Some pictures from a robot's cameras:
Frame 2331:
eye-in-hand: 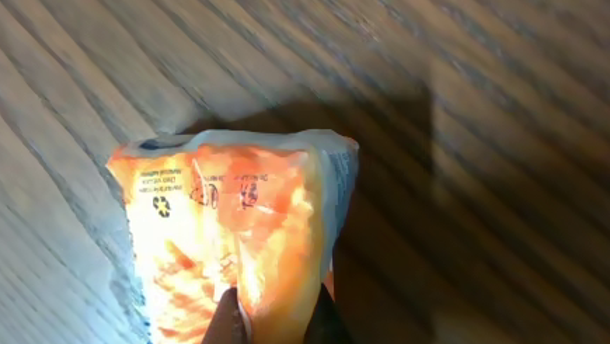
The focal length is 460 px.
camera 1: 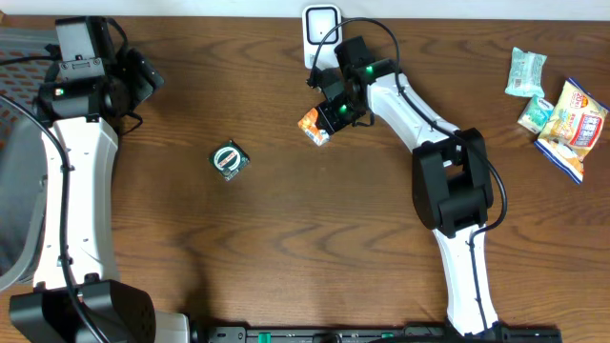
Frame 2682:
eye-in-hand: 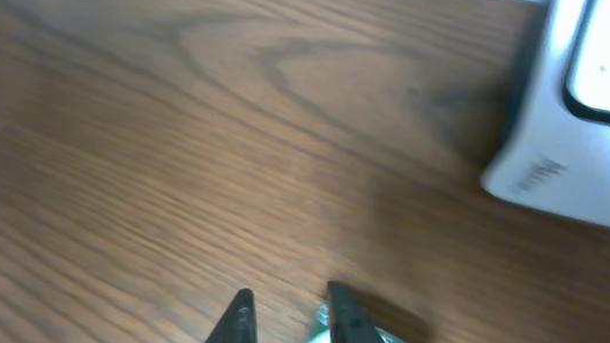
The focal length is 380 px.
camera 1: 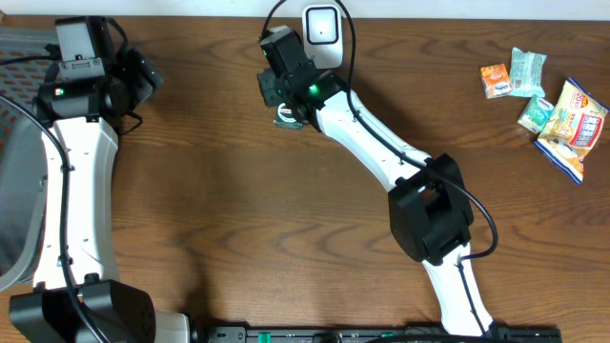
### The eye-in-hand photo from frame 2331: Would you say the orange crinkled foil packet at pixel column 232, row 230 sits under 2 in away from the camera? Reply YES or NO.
NO

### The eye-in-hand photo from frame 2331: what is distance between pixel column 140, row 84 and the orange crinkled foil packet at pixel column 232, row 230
2.1 in

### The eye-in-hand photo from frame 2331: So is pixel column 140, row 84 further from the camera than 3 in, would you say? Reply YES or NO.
YES

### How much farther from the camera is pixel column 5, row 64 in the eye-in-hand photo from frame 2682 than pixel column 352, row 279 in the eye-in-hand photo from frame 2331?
7.1 in

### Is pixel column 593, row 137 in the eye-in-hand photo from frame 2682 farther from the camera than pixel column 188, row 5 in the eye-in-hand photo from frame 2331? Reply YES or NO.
YES

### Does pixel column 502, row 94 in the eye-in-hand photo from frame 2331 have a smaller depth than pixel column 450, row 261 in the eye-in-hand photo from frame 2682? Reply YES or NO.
YES

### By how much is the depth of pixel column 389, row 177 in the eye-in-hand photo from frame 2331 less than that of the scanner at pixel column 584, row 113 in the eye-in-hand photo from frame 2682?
2.8 in

